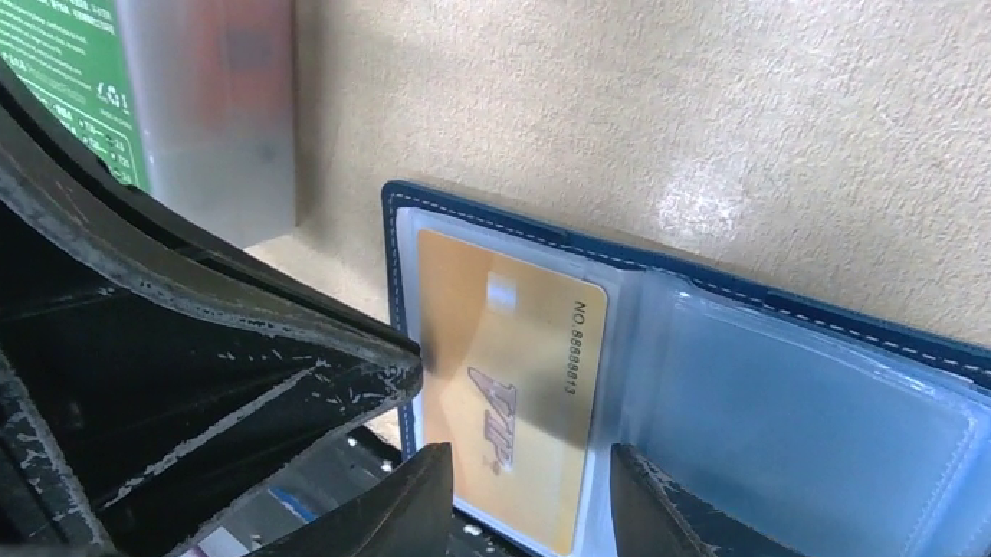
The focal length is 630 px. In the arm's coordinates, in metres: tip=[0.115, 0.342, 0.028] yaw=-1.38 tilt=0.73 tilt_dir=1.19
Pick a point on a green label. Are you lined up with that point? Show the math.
Green label: at (56, 39)
Where the gripper would land, going straight down: (561, 439)
Offset right in the picture ≈ -0.127 m
Offset up in the picture ≈ 0.093 m
Picture right, in the arm's axes = (cos(yaw), sin(yaw)) = (cos(-1.38), sin(-1.38)) = (0.190, -0.982)
Picture up, in the arm's axes = (-sin(yaw), cos(yaw)) = (0.982, 0.190)
Move = offset right × picture right + offset up × picture up = -0.127 × (0.190, -0.982) + 0.093 × (0.982, 0.190) = (0.067, 0.142) m
Goal = tip + move = (0.115, 0.342) + (0.067, 0.142) = (0.182, 0.484) m
Length of the move = √(0.067² + 0.142²) = 0.157 m
Lined up (within 0.02 m)? 0.157 ≥ 0.02, so no
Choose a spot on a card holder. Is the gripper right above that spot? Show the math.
Card holder: at (862, 442)
Where the gripper would land, going straight down: (561, 439)
Offset right in the picture ≈ 0.065 m
Offset up in the picture ≈ 0.025 m
Picture right, in the arm's axes = (cos(yaw), sin(yaw)) = (cos(-1.38), sin(-1.38)) = (0.190, -0.982)
Picture up, in the arm's axes = (-sin(yaw), cos(yaw)) = (0.982, 0.190)
Move = offset right × picture right + offset up × picture up = 0.065 × (0.190, -0.982) + 0.025 × (0.982, 0.190) = (0.037, -0.059) m
Goal = tip + move = (0.115, 0.342) + (0.037, -0.059) = (0.152, 0.283) m
Length of the move = √(0.037² + (-0.059)²) = 0.070 m
Lined up (within 0.02 m)? 0.070 ≥ 0.02, so no
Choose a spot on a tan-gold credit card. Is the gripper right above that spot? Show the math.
Tan-gold credit card: at (514, 315)
Where the gripper would land, going straight down: (561, 439)
Offset right in the picture ≈ -0.013 m
Offset up in the picture ≈ 0.031 m
Picture right, in the arm's axes = (cos(yaw), sin(yaw)) = (cos(-1.38), sin(-1.38)) = (0.190, -0.982)
Picture up, in the arm's axes = (-sin(yaw), cos(yaw)) = (0.982, 0.190)
Move = offset right × picture right + offset up × picture up = -0.013 × (0.190, -0.982) + 0.031 × (0.982, 0.190) = (0.028, 0.019) m
Goal = tip + move = (0.115, 0.342) + (0.028, 0.019) = (0.143, 0.361) m
Length of the move = √(0.028² + 0.019²) = 0.034 m
Lined up (within 0.02 m)? 0.034 ≥ 0.02, so no
